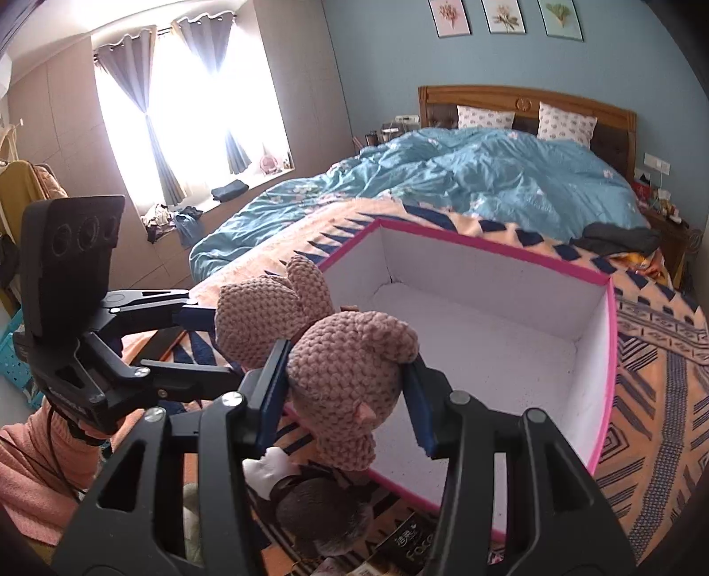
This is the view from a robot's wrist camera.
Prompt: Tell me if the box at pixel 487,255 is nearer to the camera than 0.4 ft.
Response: Nope

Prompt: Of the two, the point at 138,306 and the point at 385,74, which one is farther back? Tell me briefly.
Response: The point at 385,74 is the farther one.

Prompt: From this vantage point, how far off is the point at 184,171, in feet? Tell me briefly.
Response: The camera is 6.4 ft from the point at 184,171.

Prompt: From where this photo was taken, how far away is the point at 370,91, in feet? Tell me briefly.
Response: Roughly 7.6 ft from the viewpoint.

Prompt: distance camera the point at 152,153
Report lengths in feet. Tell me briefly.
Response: I'd estimate 5.4 ft.

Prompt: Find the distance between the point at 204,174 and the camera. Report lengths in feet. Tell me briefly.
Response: Its depth is about 7.0 ft.

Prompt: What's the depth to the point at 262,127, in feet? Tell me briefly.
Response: That's 7.5 ft.

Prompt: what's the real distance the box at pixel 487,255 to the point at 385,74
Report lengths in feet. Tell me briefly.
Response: Approximately 8.8 ft.

